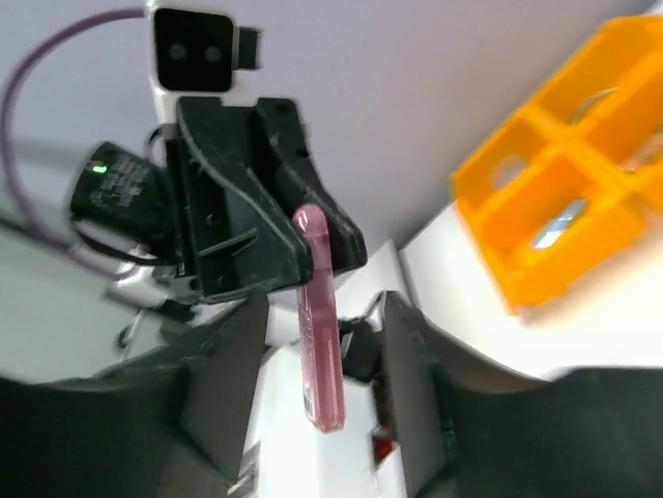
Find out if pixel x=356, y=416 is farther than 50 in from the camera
no

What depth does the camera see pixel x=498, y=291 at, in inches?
20.2

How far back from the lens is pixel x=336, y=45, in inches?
24.2

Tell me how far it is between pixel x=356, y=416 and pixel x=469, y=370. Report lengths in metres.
0.669

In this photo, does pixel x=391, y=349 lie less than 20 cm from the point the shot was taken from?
yes

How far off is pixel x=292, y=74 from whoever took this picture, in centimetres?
63.7

